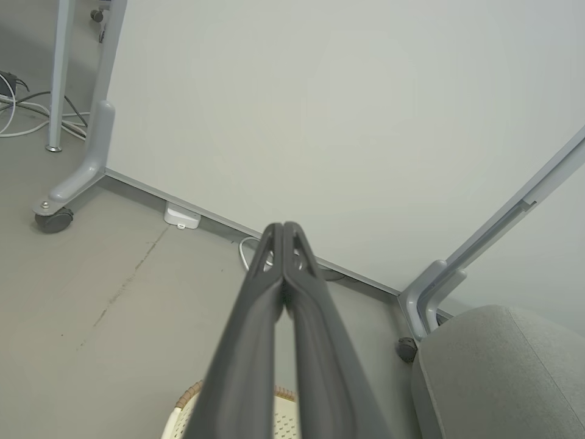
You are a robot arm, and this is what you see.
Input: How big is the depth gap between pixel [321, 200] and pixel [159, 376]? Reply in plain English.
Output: Around 9.8 inches, I think.
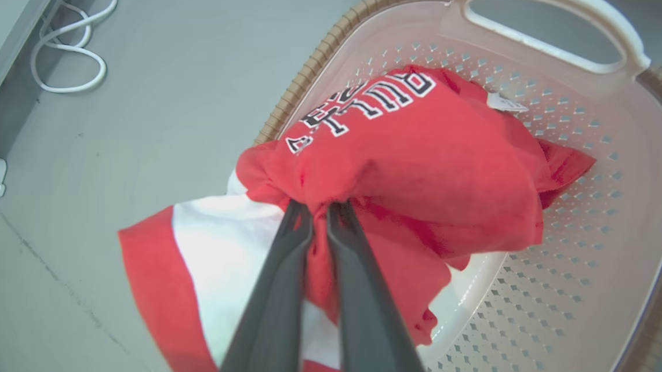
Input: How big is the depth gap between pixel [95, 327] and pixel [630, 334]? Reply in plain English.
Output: Around 8.8 inches, I think.
